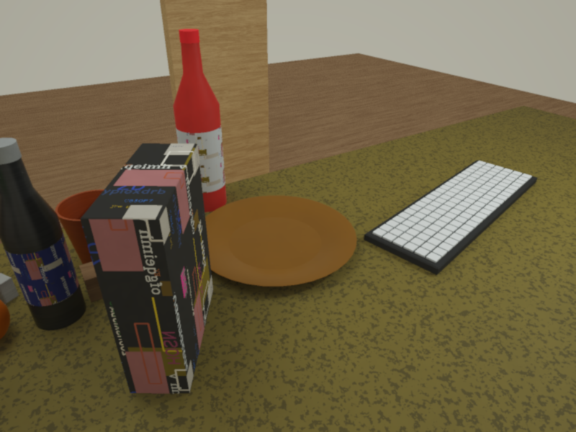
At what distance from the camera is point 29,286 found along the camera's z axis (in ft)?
1.562

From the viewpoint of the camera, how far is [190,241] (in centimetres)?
43.6

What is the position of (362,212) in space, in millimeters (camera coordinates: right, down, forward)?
(137, -7, 768)

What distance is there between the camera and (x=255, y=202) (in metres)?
0.762

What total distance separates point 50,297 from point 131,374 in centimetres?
15.1

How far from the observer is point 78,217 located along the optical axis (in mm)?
626

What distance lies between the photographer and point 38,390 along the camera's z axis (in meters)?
0.440

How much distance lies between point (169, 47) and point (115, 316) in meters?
1.627

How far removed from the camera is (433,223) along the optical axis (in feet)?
2.325

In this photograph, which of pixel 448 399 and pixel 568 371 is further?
pixel 568 371

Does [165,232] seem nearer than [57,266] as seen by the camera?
Yes

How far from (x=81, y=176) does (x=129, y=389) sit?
2.447 meters

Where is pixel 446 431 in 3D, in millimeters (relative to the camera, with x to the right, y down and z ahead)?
(154, 209, 405)

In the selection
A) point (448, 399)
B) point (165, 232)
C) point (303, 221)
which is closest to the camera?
point (165, 232)

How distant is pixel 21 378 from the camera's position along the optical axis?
45.3 cm

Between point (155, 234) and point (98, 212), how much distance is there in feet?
0.162

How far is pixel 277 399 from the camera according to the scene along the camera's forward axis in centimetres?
43.3

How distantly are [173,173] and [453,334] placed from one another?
1.249ft

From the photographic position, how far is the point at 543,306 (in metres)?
0.557

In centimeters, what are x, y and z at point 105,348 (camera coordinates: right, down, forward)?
(-21.4, 15.5, 48.9)

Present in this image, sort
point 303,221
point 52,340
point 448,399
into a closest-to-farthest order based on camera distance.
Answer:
point 448,399, point 52,340, point 303,221

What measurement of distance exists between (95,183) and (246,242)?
7.018ft
